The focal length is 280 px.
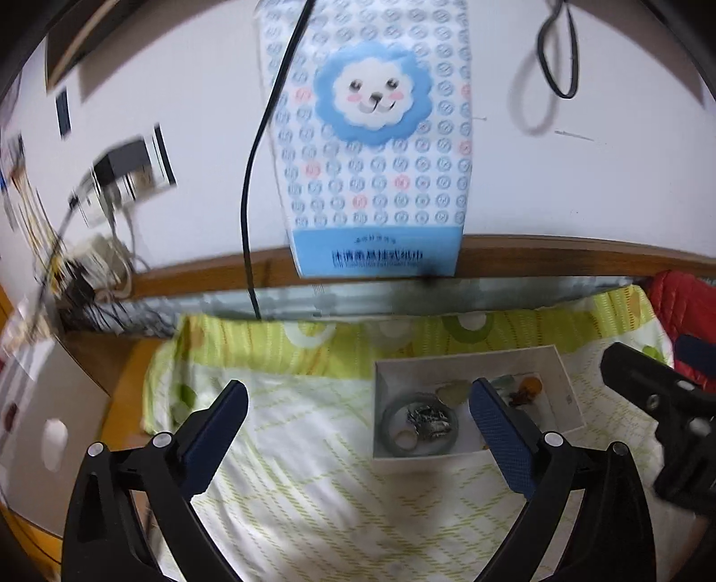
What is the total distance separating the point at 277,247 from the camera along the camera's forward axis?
317mm

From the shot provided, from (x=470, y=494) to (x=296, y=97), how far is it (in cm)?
32.9

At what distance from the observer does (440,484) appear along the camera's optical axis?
188mm

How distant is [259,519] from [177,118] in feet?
1.395

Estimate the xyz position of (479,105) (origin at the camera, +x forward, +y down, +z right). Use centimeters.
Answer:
(19.9, -19.5, 11.9)

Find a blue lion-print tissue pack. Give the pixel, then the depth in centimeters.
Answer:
[374,148], 17.0 centimeters

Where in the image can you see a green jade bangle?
(389, 419)

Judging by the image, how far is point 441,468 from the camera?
19.0cm

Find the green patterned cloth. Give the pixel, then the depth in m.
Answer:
[322, 484], 0.201 m

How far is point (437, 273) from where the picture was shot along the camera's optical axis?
9.37 inches

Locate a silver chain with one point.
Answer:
(428, 421)

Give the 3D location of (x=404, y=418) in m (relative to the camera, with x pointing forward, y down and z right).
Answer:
(0.239, 0.106, 0.042)

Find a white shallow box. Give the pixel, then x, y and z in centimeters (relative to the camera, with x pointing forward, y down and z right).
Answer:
(565,381), at (19.6, 7.1, 19.2)

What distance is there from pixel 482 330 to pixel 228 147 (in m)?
0.355

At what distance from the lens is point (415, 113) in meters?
0.149

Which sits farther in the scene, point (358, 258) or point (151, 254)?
point (151, 254)

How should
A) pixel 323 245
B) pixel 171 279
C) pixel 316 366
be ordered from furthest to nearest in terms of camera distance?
pixel 171 279
pixel 316 366
pixel 323 245

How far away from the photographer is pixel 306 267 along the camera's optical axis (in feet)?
0.801

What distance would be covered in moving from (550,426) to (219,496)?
32.6cm

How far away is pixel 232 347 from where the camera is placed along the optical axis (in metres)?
0.321

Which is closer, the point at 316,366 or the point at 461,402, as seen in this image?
the point at 461,402

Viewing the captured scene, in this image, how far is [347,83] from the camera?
5.39 inches
